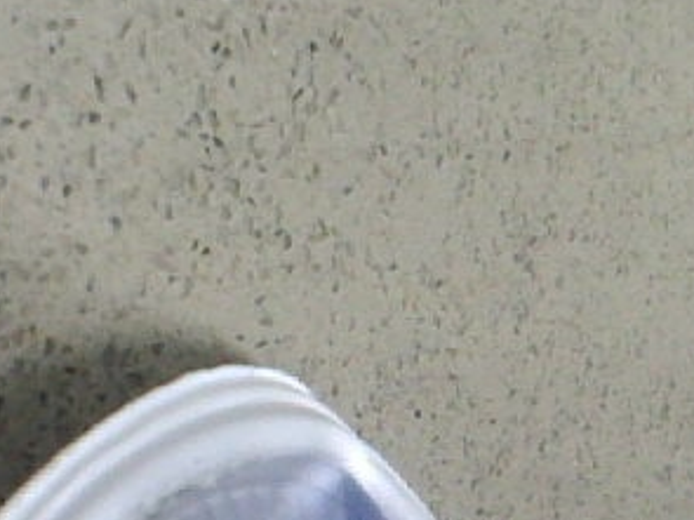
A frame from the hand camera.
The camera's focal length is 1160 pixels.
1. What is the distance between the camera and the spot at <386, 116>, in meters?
0.205 m
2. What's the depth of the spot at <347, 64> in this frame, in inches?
7.7 in
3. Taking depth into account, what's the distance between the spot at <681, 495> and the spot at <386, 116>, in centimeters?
15.5 cm
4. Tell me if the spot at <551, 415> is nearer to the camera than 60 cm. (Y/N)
Y
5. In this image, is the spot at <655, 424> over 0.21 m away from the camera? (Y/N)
Y
